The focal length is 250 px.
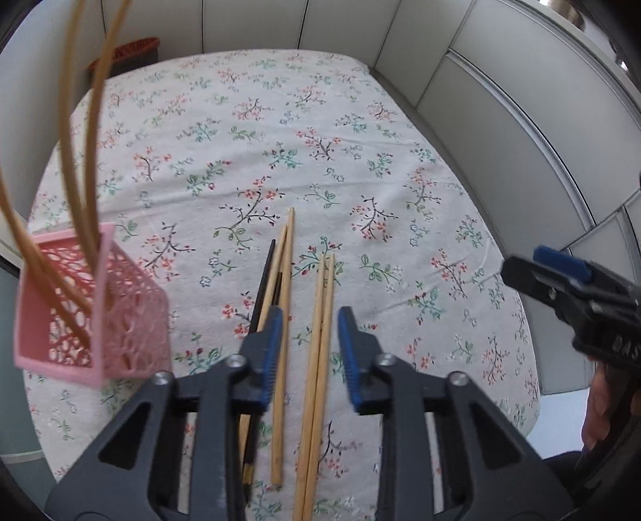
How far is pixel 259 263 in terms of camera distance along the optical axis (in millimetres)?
201

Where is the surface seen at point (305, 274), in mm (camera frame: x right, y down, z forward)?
(-4, 18, 204)

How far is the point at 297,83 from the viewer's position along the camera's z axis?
0.327m

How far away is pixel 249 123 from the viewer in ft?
0.882

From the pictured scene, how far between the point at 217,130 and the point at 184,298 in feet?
0.653

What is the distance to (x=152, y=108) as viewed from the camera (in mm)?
256

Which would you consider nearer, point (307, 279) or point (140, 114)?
point (307, 279)

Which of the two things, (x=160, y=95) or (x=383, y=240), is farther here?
(x=160, y=95)

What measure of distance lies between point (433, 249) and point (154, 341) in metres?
0.263

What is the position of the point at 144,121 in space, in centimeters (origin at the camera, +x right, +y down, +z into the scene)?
(-22.5, -17.8, 24.3)

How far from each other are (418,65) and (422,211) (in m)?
0.868

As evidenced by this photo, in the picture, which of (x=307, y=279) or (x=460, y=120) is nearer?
(x=307, y=279)

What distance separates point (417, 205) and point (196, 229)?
0.235 meters

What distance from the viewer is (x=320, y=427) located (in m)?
0.149

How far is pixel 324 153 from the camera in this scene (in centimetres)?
26.9

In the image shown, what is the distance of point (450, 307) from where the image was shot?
0.696ft

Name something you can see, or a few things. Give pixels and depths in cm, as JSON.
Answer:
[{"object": "floral tablecloth", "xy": [361, 160], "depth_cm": 27.4}]

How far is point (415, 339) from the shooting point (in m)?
0.194
